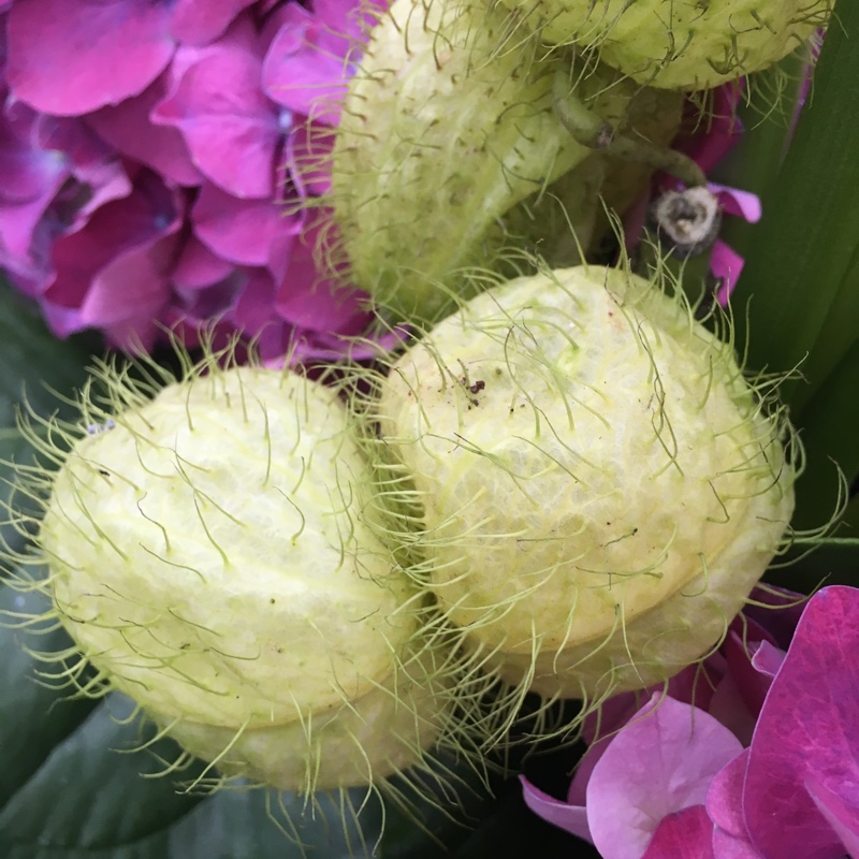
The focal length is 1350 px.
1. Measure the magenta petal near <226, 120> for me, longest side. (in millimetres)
27 mm
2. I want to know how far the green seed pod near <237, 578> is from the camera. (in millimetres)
163 mm
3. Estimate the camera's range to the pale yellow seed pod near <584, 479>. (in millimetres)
155 mm
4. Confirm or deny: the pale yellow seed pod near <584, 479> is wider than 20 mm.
Yes
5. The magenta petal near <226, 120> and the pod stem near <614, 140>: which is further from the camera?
The magenta petal
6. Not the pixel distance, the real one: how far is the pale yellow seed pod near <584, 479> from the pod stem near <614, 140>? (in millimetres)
47 mm
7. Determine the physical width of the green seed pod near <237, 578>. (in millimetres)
62 mm
